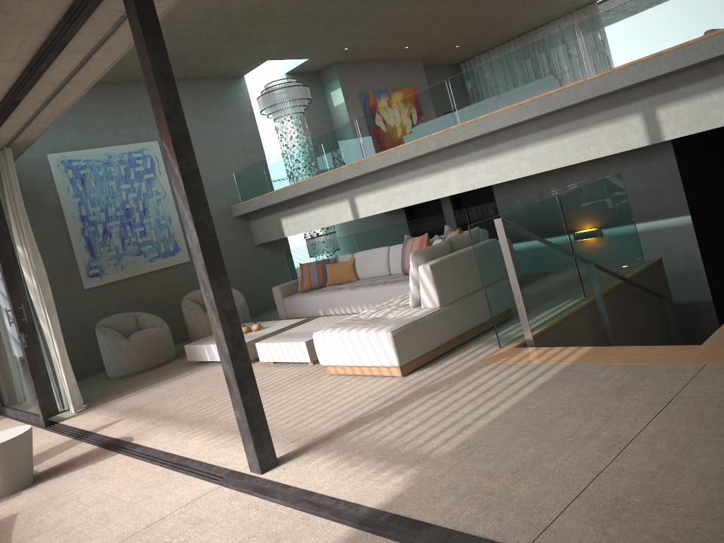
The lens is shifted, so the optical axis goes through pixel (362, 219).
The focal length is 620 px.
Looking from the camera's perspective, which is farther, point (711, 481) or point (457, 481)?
point (457, 481)

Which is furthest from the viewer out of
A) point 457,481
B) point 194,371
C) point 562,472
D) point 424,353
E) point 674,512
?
point 194,371

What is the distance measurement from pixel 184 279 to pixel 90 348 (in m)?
1.77

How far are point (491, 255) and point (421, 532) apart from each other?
276 centimetres

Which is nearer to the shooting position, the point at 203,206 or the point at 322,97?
the point at 203,206

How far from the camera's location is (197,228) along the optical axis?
3.53 m

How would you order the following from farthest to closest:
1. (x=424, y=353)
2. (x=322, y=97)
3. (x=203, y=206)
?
(x=322, y=97)
(x=424, y=353)
(x=203, y=206)

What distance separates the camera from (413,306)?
5305 mm

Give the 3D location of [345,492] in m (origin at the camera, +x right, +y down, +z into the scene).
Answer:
(-0.08, 1.33, 3.03)

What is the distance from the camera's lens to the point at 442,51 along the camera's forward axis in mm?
14053

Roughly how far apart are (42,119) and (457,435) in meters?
4.97

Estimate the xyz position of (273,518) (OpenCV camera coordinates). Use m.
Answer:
(-0.42, 1.44, 3.00)

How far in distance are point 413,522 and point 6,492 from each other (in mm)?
3403

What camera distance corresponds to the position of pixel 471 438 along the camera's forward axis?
10.8ft

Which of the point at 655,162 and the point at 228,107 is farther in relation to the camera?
the point at 228,107

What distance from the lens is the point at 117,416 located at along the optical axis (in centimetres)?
598

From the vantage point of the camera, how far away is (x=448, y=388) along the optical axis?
419 centimetres

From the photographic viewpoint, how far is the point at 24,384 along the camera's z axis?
22.0 ft

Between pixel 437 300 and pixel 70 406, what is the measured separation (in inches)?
171

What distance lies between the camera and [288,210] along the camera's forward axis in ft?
33.7

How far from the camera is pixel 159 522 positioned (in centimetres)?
331

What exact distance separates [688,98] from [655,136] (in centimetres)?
44

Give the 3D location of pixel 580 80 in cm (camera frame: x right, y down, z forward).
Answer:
(209, -132, 597)
